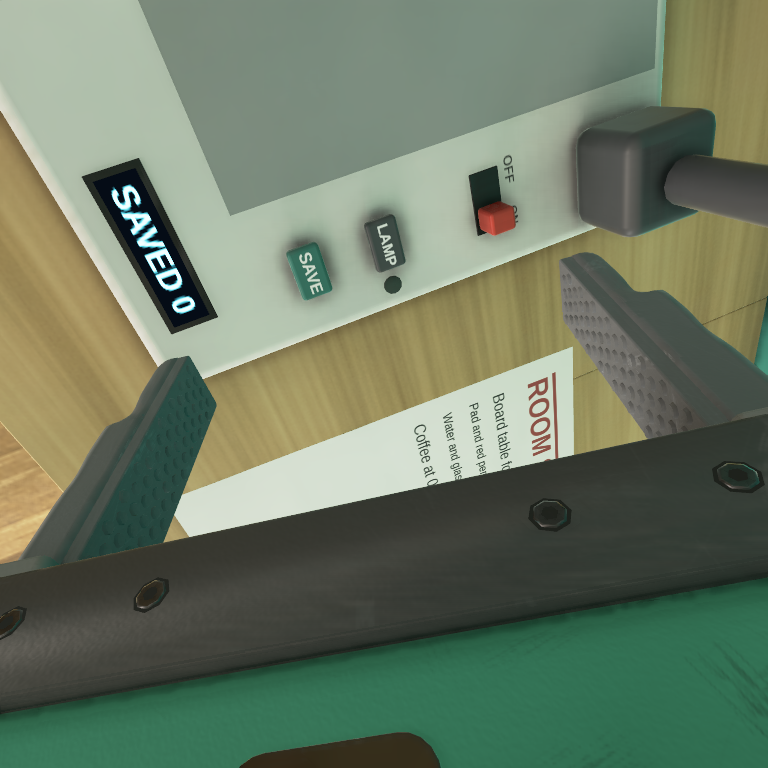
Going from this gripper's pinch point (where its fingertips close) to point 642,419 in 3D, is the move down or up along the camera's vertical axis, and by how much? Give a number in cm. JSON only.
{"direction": "down", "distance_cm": 2.2}

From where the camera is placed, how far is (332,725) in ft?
0.149

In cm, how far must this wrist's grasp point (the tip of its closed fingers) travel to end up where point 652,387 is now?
7.9

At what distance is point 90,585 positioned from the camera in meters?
0.068

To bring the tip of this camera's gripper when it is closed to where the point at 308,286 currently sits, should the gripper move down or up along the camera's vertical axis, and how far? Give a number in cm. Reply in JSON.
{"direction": "up", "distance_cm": 3.4}

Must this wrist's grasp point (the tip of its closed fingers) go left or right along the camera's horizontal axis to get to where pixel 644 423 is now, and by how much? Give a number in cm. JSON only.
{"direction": "right", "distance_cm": 5.7}

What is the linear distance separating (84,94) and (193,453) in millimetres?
154

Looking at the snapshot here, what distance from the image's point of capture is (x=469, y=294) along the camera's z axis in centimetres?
31.7

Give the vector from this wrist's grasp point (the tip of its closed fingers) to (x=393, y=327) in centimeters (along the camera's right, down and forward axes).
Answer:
(0.9, -2.1, 16.0)

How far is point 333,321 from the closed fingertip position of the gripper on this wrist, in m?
0.124

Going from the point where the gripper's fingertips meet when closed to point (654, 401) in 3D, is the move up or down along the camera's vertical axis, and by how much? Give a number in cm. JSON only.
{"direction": "down", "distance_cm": 1.7}

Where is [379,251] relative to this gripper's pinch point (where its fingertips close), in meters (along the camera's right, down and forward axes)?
(0.001, -0.051, 0.098)

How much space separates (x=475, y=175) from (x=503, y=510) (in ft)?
0.756

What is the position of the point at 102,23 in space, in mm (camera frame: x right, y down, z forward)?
(-103, -132, 185)

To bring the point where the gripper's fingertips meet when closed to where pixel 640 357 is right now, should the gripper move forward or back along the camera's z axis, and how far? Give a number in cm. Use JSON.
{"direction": "back", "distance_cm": 5.3}

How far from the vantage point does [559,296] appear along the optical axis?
339 millimetres

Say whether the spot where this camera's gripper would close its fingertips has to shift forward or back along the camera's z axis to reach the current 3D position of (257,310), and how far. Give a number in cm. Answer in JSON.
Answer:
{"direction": "forward", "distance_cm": 10.4}

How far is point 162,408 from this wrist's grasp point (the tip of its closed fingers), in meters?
0.062

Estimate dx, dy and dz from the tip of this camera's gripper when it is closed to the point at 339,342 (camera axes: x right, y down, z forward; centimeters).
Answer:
(-2.4, -1.1, 15.4)

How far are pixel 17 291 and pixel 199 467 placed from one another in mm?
137
